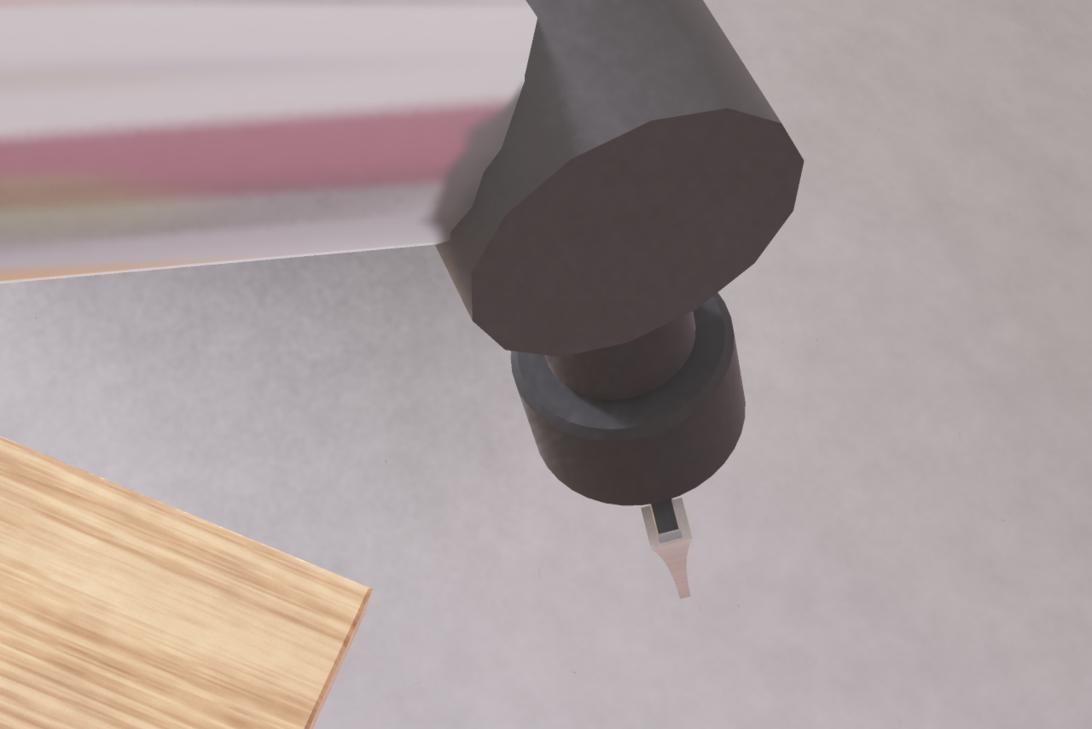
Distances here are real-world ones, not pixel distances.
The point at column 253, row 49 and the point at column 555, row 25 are 89 mm apart.
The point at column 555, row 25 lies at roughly 498 mm from the camera.
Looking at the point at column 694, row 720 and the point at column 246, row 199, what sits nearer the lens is the point at column 246, row 199.
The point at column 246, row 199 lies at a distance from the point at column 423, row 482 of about 1450 mm.
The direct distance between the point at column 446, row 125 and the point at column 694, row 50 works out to 71 mm.
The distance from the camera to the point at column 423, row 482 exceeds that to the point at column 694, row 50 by 1394 mm.
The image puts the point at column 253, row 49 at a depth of 447 mm.
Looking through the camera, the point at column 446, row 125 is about 480 mm away.
